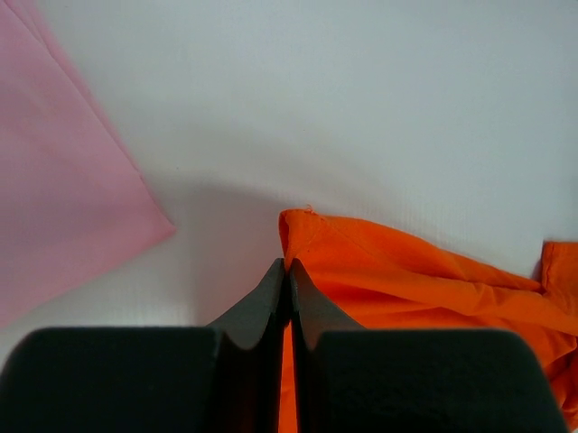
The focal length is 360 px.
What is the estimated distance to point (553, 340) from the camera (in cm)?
38.0

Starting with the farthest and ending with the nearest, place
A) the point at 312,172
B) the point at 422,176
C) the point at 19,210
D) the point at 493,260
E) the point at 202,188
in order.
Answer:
the point at 493,260 > the point at 422,176 > the point at 312,172 > the point at 202,188 > the point at 19,210

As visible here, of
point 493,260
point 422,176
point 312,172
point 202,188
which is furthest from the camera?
point 493,260

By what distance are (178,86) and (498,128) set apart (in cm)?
31.1

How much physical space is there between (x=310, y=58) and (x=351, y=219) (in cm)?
13.0

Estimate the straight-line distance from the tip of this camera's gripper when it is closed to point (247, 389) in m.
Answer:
0.101

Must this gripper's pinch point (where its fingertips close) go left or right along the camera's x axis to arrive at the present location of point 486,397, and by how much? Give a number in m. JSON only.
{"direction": "right", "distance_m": 0.018}

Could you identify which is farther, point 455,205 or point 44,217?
point 455,205

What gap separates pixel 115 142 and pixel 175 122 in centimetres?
4.1

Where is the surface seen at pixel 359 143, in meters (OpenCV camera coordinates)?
(0.057, -0.065, 0.295)

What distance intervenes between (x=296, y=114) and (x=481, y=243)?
232mm

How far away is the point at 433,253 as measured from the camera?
30.6cm

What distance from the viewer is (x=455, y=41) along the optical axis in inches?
13.05

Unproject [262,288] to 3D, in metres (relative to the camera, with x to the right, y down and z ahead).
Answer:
(-0.009, 0.020, 0.107)

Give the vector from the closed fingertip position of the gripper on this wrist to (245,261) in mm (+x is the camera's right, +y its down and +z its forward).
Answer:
(-32, 12, 114)

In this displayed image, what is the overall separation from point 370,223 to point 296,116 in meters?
0.102

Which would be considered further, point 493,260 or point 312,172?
point 493,260

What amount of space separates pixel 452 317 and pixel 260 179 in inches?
8.46

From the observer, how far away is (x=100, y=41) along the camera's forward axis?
219 millimetres

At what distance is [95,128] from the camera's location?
21.5 centimetres

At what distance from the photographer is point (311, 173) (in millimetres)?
280

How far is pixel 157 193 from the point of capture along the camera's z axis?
0.237 m

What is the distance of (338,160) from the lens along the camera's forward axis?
0.288 m

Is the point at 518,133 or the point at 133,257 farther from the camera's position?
the point at 518,133

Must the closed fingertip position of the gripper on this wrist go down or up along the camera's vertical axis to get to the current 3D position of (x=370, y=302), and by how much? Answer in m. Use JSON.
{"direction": "down", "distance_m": 0.046}

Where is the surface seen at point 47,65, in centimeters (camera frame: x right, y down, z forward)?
(-13.8, -8.9, 19.9)

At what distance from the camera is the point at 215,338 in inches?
1.29
